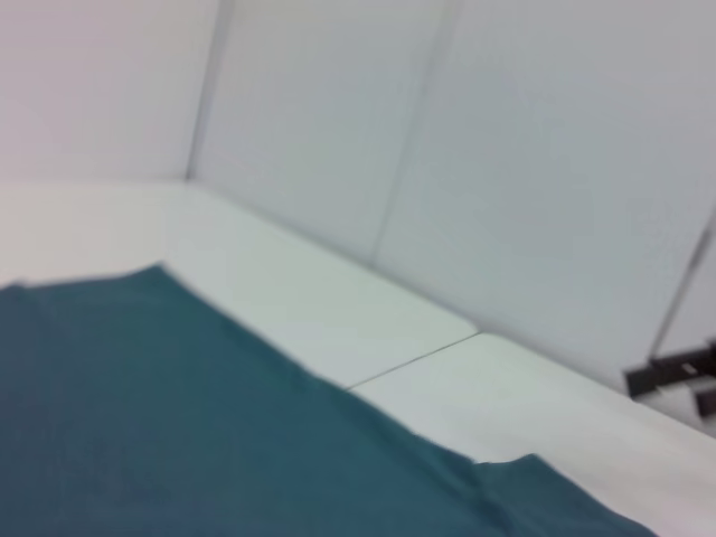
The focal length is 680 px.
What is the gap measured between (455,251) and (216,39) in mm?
516

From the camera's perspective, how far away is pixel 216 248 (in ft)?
2.908

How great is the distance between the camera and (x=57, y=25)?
2.871 feet

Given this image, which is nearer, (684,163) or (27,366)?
(27,366)

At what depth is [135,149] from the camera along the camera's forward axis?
1.042 m

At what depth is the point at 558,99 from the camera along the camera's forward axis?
2.663 ft

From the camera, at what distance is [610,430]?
69.9 cm

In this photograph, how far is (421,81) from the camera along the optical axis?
0.907m

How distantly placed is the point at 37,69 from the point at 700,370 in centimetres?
82.4

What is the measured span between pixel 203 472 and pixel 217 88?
30.50 inches

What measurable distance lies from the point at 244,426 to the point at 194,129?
70.5 centimetres

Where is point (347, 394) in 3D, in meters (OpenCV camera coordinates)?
(-0.003, 0.108, 0.605)

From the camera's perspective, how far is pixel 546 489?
555 millimetres

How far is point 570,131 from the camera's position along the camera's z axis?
2.655 ft

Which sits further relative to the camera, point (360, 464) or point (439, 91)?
point (439, 91)

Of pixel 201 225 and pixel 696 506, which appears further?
pixel 201 225

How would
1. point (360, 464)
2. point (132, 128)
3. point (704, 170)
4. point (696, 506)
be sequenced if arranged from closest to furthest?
point (360, 464) < point (696, 506) < point (704, 170) < point (132, 128)

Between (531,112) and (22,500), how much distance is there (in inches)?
26.71

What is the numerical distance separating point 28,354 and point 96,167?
1.692 ft

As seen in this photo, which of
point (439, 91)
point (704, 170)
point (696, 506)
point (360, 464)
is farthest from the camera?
point (439, 91)

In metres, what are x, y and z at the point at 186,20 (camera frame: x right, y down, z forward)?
(-0.243, -0.375, 1.019)

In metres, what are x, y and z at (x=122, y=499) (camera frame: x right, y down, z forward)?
(-0.141, 0.140, 0.425)

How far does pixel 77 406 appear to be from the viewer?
50.2cm
